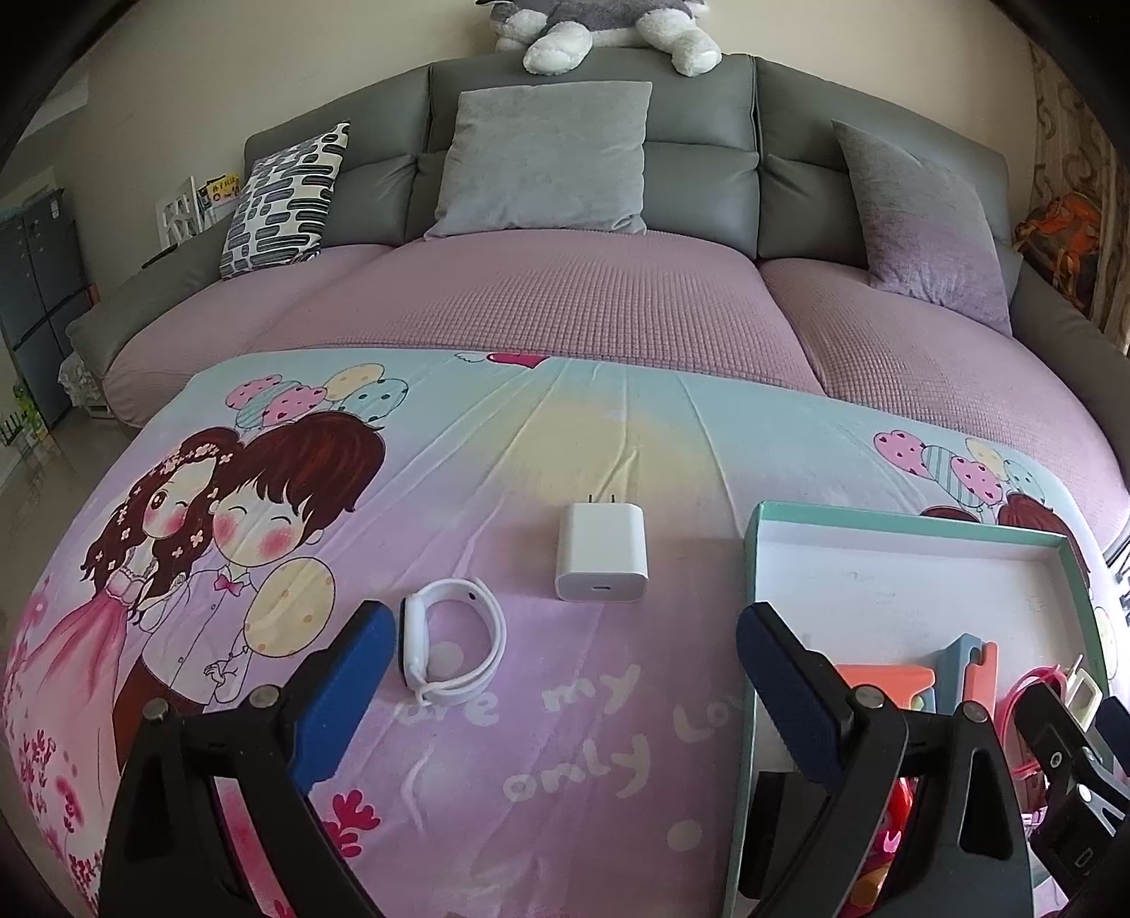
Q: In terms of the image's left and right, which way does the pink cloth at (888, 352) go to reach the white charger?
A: Left.
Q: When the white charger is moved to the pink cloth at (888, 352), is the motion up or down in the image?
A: Up.
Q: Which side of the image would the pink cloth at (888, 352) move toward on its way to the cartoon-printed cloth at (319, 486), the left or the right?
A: Left.
